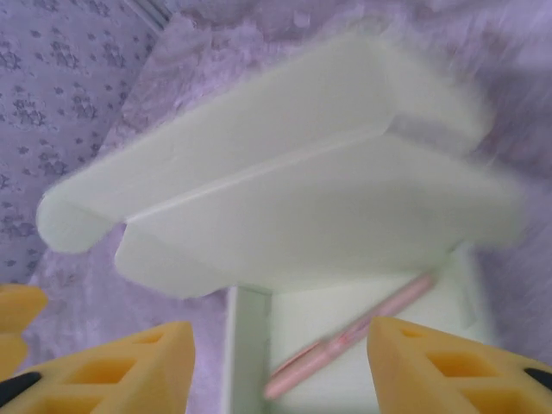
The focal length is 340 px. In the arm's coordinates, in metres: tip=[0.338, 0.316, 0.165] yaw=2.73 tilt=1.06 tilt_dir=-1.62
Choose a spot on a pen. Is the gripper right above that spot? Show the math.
Pen: pixel (315, 357)
Where the gripper would land: (416, 365)
Error right in the image: about -0.062 m
Error up in the image: about 0.008 m
Image right, in the arm's axes = (cos(yaw), sin(yaw)) = (cos(2.73), sin(2.73)) = (-0.916, 0.400)
Image up, in the arm's axes = (-sin(yaw), cos(yaw)) = (-0.400, -0.916)
Move = error right * image right + error up * image up = -0.062 * (-0.916, 0.400) + 0.008 * (-0.400, -0.916) = (0.054, -0.032) m
Target = tip + move = (0.338, 0.316) + (0.054, -0.032) = (0.392, 0.284) m
Distance to move = sqrt(0.054^2 + (-0.032)^2) = 0.063 m
Lined up (within 0.02 m)? 0.063 >= 0.02, so no
